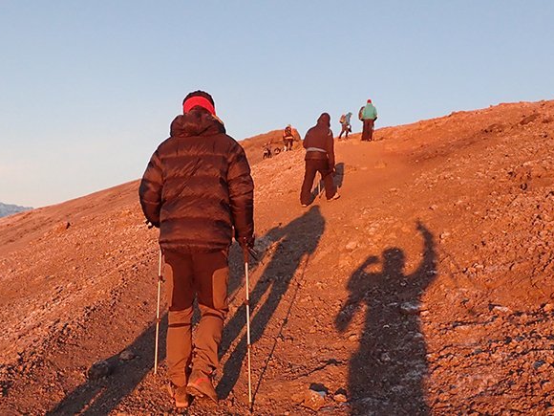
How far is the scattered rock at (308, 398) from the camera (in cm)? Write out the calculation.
Endpoints: (292, 397), (327, 397)
True size ≈ 33.4 cm
Size in pixels = 327 − 292 = 35 px
Focal length ≈ 510 px
Depth = focal length × true size ÷ size in pixels = 510 × 33.4 ÷ 35 = 486.7 cm
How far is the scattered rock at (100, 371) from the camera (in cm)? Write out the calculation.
Endpoints: (85, 373), (112, 366)
True size ≈ 30.2 cm
Size in pixels = √((112 − 85)² + (373 − 366)²) = 28 px
Depth = focal length × true size ÷ size in pixels = 510 × 30.2 ÷ 28 = 550.1 cm
